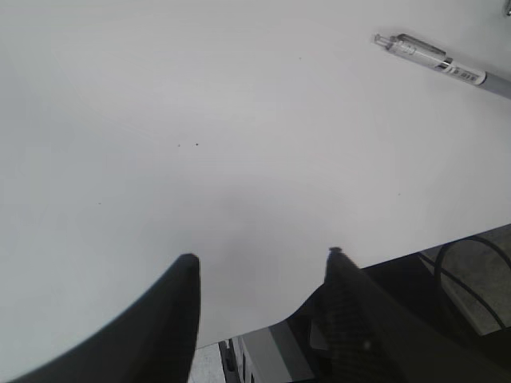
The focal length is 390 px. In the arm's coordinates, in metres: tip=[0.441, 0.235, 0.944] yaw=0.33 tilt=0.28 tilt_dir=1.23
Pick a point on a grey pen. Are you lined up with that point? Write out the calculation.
Grey pen: at (443, 65)
Spot straight below the gripper: (217, 186)
Error right in the picture ≈ 0.172 m
Error up in the picture ≈ 0.093 m
Picture right, in the arm's axes = (cos(yaw), sin(yaw)) = (cos(0.33), sin(0.33)) = (0.946, 0.324)
Picture up, in the arm's axes = (-sin(yaw), cos(yaw)) = (-0.324, 0.946)
Move = error right · picture right + error up · picture up = 0.172 · (0.946, 0.324) + 0.093 · (-0.324, 0.946) = (0.133, 0.144) m
New position = tip + move = (0.441, 0.235) + (0.133, 0.144) = (0.574, 0.379) m
Length of the move = √(0.133² + 0.144²) = 0.196 m
Lined up (within 0.02 m)? 0.196 ≥ 0.02, so no
